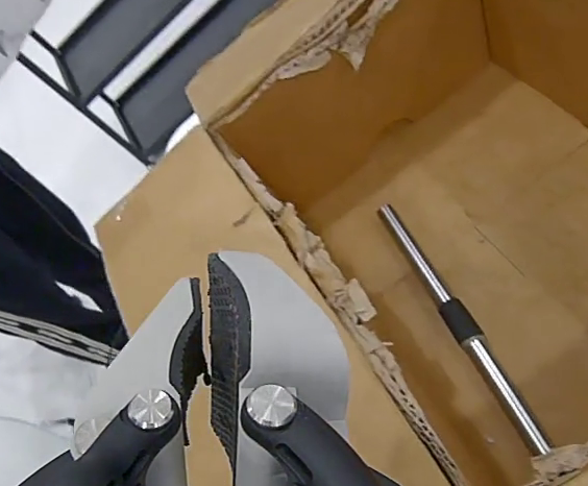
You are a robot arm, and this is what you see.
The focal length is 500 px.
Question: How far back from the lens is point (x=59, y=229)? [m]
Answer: About 1.001 m

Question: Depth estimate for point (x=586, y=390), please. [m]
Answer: About 0.342 m

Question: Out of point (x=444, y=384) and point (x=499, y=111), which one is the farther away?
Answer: Point (x=499, y=111)

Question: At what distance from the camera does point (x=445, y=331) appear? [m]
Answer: About 0.399 m

